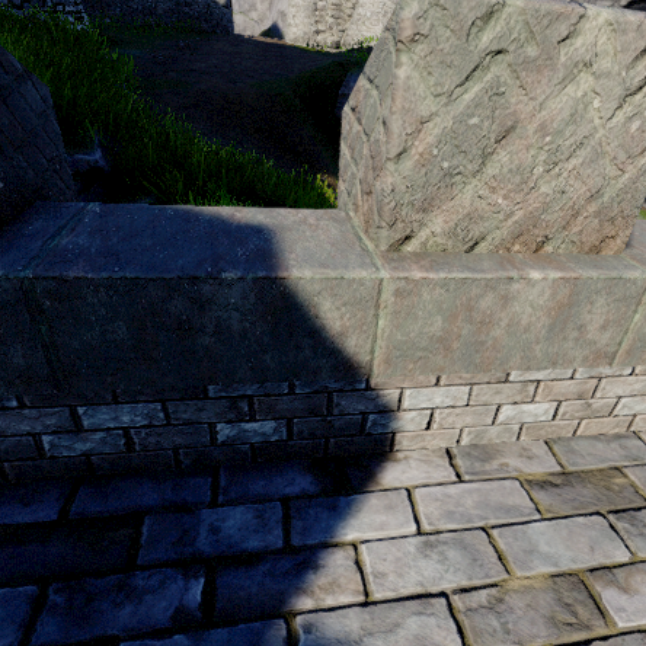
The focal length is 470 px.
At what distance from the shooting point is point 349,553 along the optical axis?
77.3 inches

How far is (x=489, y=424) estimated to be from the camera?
8.21 ft

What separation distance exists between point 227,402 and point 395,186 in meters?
1.23

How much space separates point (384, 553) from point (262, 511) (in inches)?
23.6

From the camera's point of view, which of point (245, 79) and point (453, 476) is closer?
point (453, 476)

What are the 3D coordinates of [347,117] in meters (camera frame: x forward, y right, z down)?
(2.91, 0.16, -1.20)

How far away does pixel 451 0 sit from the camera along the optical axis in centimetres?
179

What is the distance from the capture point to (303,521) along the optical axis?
6.87 ft

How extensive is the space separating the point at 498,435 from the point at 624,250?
1.22 meters

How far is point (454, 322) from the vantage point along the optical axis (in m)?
2.13

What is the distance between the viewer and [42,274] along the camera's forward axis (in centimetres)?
183

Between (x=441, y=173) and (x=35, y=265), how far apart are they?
167 cm

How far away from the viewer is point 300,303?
6.54ft

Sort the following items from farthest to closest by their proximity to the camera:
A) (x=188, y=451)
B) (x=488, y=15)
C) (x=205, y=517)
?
(x=188, y=451), (x=205, y=517), (x=488, y=15)

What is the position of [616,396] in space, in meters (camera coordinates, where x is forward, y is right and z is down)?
(2.53, 1.70, 0.43)

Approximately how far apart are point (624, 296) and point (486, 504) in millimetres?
1230

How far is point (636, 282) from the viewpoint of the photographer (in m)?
2.15

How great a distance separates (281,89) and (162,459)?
62.1 ft

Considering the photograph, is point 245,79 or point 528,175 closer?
point 528,175

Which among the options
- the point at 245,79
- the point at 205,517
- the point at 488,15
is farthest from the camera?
the point at 245,79

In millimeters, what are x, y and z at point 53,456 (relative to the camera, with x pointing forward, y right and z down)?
(2234, -1244, 632)

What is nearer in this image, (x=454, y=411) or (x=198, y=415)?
(x=198, y=415)

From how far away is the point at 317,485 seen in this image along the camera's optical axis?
230cm
